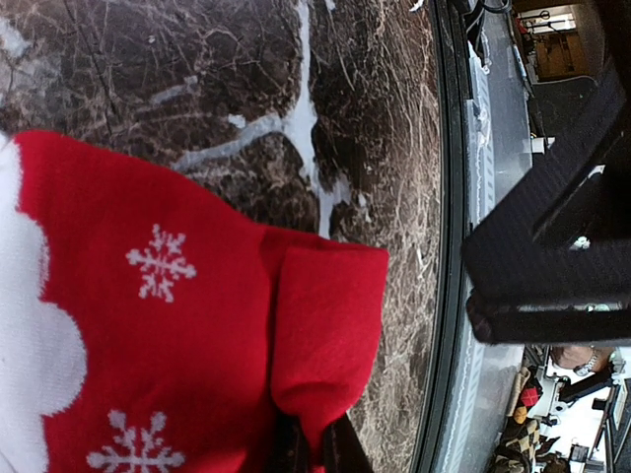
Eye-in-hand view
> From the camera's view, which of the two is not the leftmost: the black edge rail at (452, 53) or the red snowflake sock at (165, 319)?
the black edge rail
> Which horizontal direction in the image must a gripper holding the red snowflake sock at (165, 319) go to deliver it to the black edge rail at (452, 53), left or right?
right
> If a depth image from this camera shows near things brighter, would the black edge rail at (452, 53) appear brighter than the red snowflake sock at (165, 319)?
no
